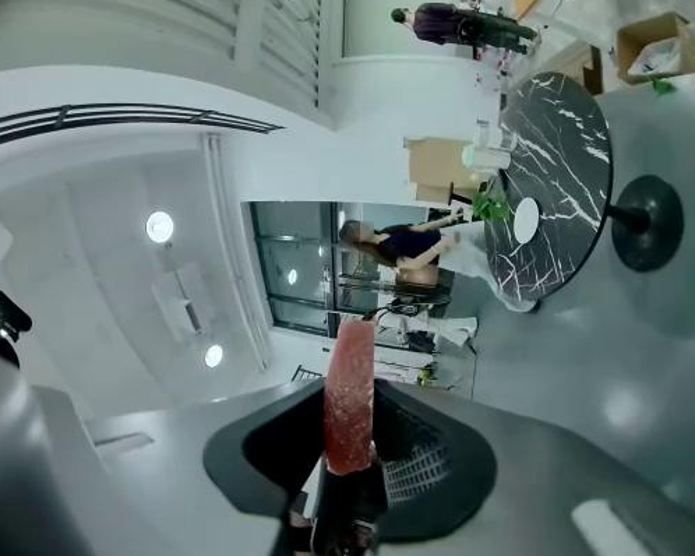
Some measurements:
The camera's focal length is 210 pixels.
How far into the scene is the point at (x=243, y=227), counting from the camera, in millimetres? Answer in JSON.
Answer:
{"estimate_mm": 4319}
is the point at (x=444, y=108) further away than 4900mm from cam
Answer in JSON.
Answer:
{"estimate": false}
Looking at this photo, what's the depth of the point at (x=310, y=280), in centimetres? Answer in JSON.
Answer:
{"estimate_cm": 501.3}
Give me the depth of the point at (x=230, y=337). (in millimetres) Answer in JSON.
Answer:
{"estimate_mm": 5638}
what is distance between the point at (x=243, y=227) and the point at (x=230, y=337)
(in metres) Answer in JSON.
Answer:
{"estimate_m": 3.307}
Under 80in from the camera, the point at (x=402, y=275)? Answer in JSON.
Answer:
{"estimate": false}
